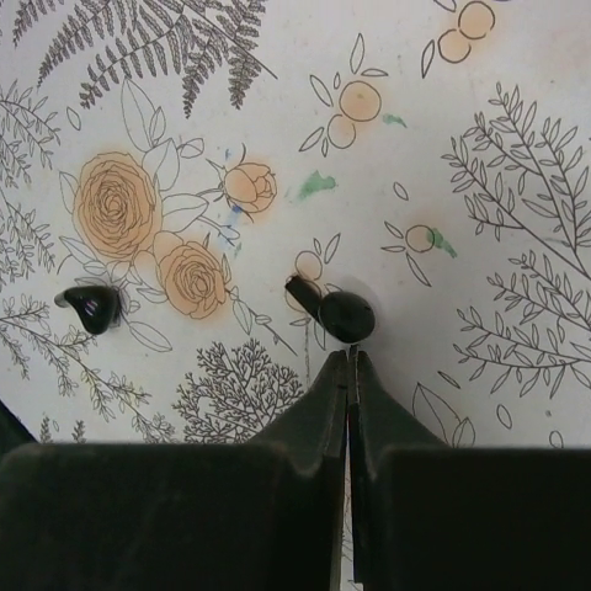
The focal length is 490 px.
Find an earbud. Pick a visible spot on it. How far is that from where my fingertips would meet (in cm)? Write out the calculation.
Where the fingertips would meet: pixel (349, 363), depth ≈ 14.9 cm
Earbud: pixel (95, 302), depth ≈ 17.3 cm
Forward = object depth - fingertip depth = 17.3 - 14.9 = 2.4 cm
Right of the fingertips ≈ -9.1 cm
Down from the fingertips ≈ -1.9 cm
Total distance = √(forward² + right² + down²) = √(2.4² + (-9.1)² + (-1.9)²) = 9.6 cm
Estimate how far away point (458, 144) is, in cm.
13.2
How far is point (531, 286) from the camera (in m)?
0.132
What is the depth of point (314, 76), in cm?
14.2
